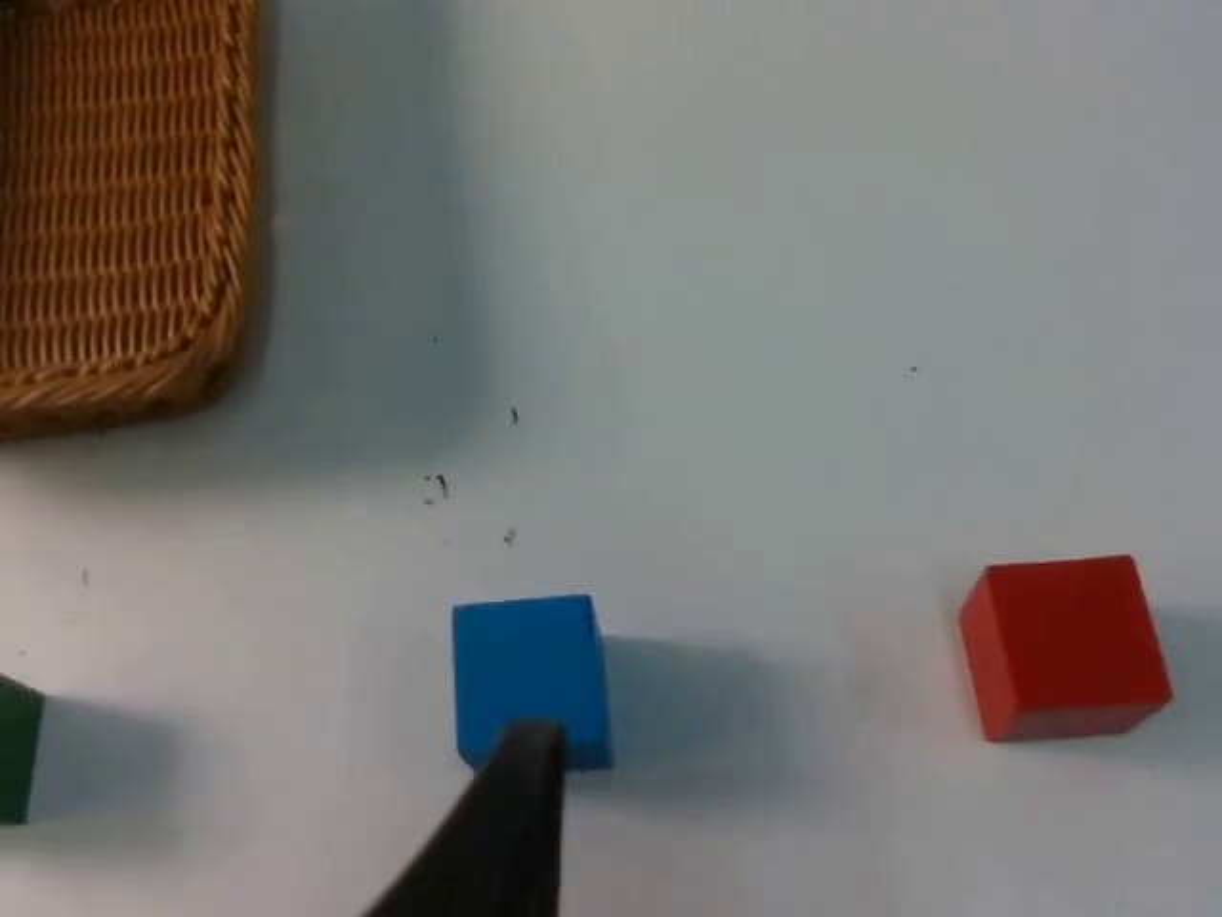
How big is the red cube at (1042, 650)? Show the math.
Actual size ≈ 6.2 cm
Opposite edges: (967, 657), (1155, 641)
Size in the image = √((1155 − 967)² + (657 − 641)²) = 189 px
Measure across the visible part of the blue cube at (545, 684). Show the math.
Actual size ≈ 5.0 cm
Opposite edges: (454, 689), (605, 681)
Size in the image = √((605 − 454)² + (689 − 681)²) = 151 px
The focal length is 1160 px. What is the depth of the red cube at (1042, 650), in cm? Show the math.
Depth = focal length × actual size / size in the image = 1160 × 6.2 / 189 = 38.1 cm
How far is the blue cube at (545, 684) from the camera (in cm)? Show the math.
Depth = focal length × actual size / size in the image = 1160 × 5.0 / 151 = 38.4 cm
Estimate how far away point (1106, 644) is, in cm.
37.3
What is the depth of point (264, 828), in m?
0.424
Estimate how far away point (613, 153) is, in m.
0.540
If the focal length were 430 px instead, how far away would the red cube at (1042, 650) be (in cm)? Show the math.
Depth = focal length × actual size / size in the image = 430 × 6.2 / 189 = 14.1 cm
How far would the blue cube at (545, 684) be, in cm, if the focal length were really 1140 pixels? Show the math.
Depth = focal length × actual size / size in the image = 1140 × 5.0 / 151 = 37.7 cm
